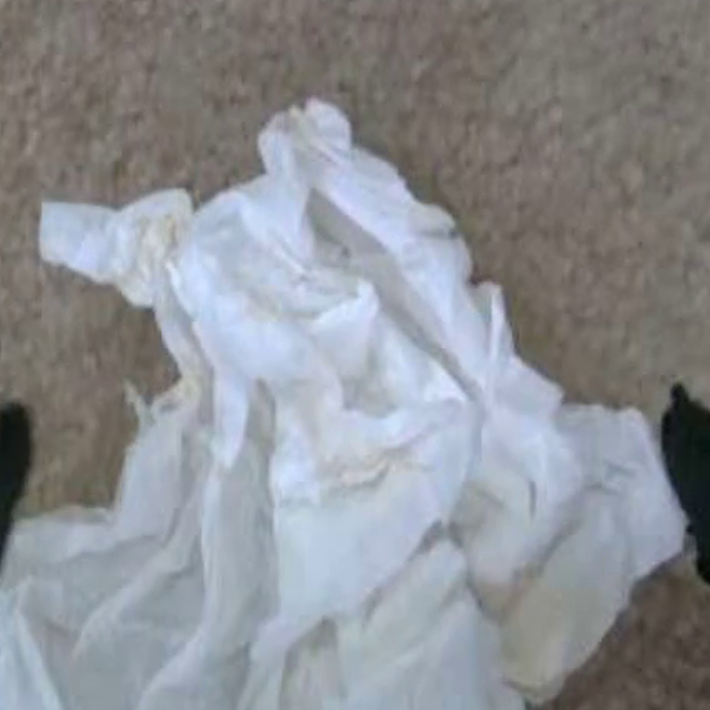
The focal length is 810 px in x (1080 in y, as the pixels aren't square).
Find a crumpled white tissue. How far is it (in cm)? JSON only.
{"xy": [334, 577], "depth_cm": 11.9}
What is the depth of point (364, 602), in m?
0.118
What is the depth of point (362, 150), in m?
0.143
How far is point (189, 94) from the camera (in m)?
0.158
